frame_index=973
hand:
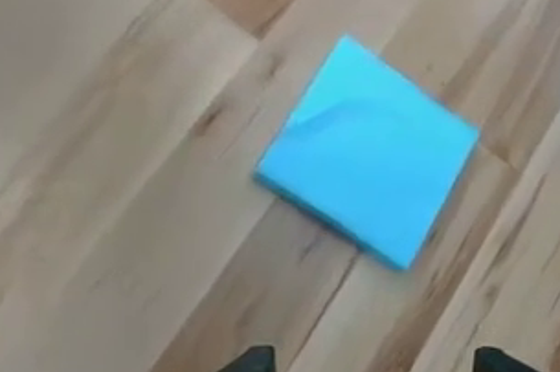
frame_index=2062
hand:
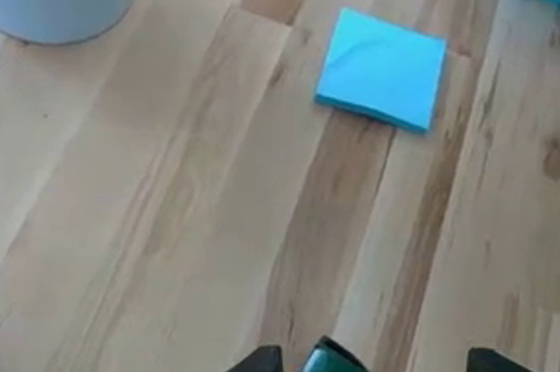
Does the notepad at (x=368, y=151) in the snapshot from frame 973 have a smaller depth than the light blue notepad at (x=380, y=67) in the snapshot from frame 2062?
yes
